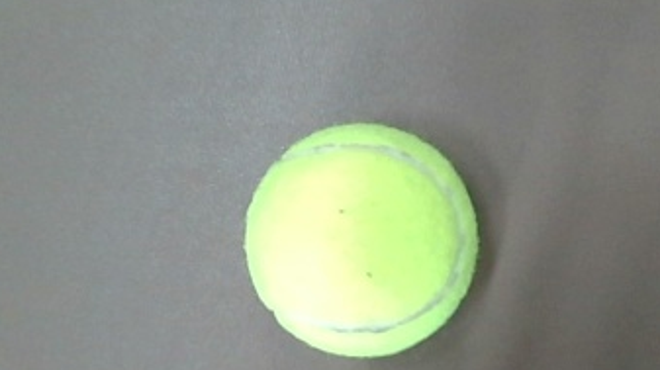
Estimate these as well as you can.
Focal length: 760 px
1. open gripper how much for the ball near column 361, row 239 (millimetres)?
approx. 68 millimetres
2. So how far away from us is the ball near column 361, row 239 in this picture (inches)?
approx. 8.1 inches
